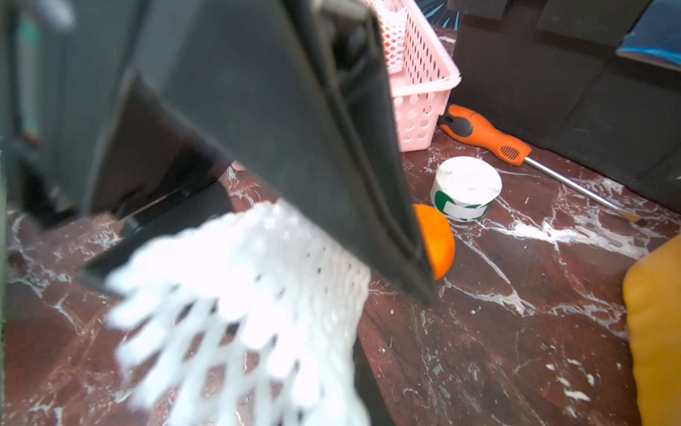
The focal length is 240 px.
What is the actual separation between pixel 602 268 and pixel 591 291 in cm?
2.4

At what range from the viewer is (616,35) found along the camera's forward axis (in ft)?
0.545

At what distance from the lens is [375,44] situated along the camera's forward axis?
0.062 m

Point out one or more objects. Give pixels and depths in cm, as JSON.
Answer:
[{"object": "tape roll", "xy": [465, 187], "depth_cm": 21.4}]

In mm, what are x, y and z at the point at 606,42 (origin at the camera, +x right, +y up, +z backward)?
(195, 112, -171)

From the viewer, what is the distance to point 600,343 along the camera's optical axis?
0.532 ft

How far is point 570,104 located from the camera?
216 millimetres

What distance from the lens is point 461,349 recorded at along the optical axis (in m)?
0.169

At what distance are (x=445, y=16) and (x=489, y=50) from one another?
31.1 cm

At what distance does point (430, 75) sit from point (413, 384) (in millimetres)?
272

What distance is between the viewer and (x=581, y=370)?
0.156m

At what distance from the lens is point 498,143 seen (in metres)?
0.248

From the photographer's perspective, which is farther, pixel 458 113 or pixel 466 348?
pixel 458 113

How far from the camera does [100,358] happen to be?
19.4 cm

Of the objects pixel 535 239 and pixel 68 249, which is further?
pixel 68 249

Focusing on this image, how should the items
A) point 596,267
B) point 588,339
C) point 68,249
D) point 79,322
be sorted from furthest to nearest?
point 68,249 → point 79,322 → point 596,267 → point 588,339

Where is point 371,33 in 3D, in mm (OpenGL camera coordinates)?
(9, 42, -60)

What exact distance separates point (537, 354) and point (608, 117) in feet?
0.633
